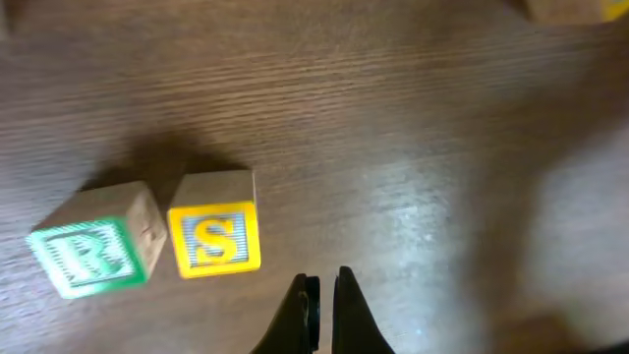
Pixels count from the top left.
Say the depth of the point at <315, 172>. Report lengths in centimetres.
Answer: roughly 14.9 cm
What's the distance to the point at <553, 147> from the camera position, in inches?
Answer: roughly 6.7 in
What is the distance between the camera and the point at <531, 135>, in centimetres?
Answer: roughly 16.4 cm
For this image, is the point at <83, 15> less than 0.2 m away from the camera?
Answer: yes
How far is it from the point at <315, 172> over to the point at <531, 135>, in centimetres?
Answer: roughly 11.4 cm
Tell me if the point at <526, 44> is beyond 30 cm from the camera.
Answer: no
